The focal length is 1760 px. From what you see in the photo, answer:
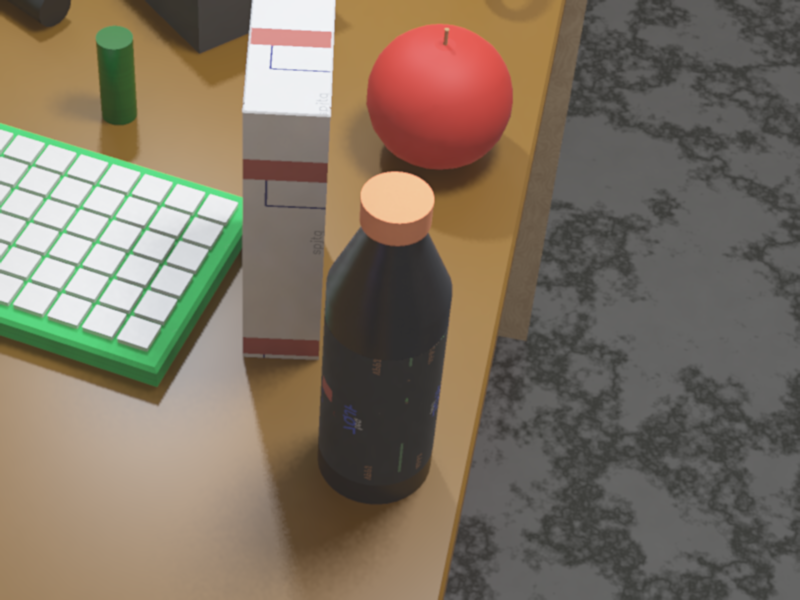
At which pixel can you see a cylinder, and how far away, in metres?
(116, 75), 0.968 metres

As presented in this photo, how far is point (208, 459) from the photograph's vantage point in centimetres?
84.0

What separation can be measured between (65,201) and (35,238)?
0.102ft

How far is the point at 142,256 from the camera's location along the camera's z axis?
907 mm

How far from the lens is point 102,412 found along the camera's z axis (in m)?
0.85

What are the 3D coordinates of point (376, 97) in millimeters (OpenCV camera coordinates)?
(-13, -109, 952)

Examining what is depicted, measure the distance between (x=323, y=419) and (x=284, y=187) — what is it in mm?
108

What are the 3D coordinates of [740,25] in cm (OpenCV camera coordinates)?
(46.8, -37.8, 242.3)

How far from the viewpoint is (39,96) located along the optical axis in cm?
100.7

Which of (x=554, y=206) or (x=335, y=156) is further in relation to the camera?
(x=554, y=206)

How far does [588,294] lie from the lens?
6.758ft

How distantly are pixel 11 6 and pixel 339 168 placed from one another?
23.8cm

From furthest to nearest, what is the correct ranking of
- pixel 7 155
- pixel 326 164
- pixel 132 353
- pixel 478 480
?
pixel 478 480 > pixel 7 155 > pixel 132 353 > pixel 326 164

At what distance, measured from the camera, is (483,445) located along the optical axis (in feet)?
6.23

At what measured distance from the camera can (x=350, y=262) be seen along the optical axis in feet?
2.42

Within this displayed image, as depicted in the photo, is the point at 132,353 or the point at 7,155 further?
the point at 7,155

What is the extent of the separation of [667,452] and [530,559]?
8.42 inches

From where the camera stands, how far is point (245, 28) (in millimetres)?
1052
